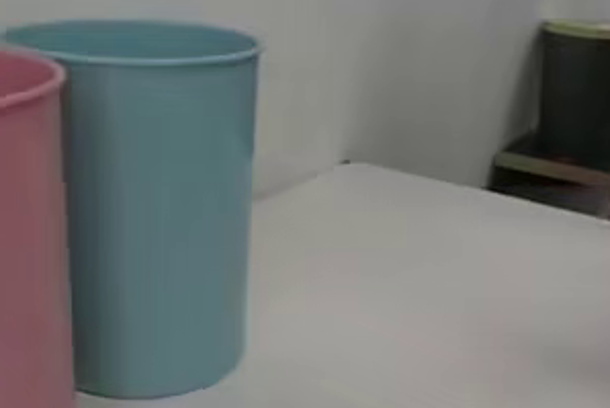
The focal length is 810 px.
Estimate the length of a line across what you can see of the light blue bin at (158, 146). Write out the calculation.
Actual size ≈ 26.6 cm
Opposite edges: (131, 21), (131, 396)
Apparent size = 396 − 21 = 375 px
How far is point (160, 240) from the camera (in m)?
0.488
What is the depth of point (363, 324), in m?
0.664
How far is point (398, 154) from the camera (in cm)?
119.4
